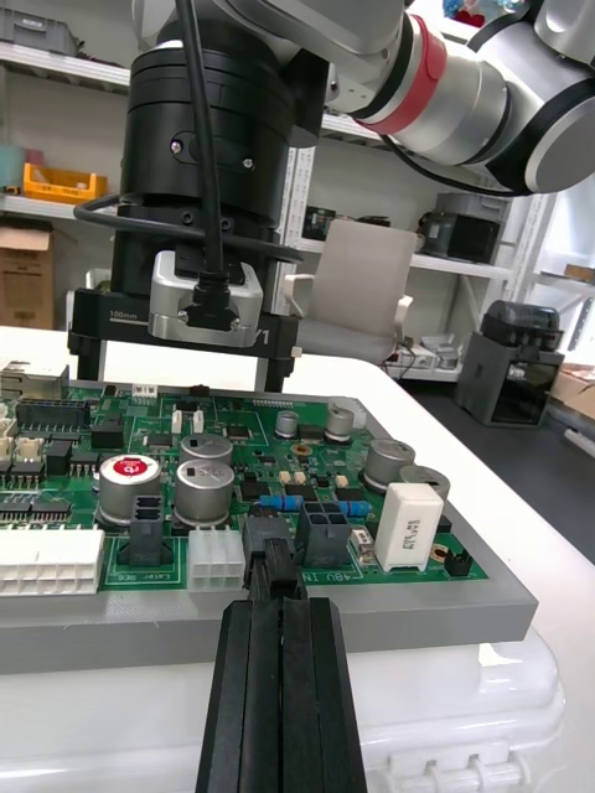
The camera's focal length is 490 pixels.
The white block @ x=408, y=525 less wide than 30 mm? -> Yes
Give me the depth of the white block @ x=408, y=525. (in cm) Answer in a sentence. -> The estimated depth of the white block @ x=408, y=525 from the camera is 14.1 cm.
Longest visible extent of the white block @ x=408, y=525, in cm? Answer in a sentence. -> Measured along its longest side, the white block @ x=408, y=525 is about 2.6 cm.
